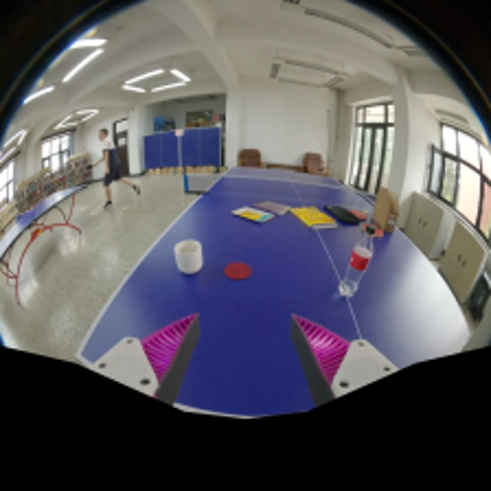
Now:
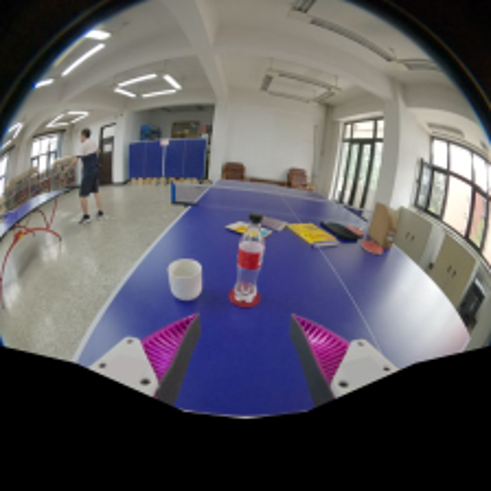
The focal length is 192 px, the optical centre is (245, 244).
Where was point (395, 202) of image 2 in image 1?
[408, 187]
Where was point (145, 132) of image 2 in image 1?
[159, 124]
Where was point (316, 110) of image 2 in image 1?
[328, 95]
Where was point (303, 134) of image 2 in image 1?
[317, 119]
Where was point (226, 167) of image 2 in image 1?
[242, 154]
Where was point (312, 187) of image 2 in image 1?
[328, 171]
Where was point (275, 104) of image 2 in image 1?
[286, 90]
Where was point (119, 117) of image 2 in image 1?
[130, 112]
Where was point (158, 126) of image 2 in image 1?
[172, 116]
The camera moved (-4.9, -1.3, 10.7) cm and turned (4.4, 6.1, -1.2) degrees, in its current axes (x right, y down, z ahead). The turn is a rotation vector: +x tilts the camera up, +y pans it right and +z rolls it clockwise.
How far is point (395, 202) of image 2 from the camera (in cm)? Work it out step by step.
Match in image 1: (408, 187)
Lens distortion: too large to triangulate
Depth by eye ~ 266.2 cm
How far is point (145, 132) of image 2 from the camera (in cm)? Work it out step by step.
Match in image 1: (159, 124)
Lens distortion: too large to triangulate
Depth by eye ~ 637.2 cm
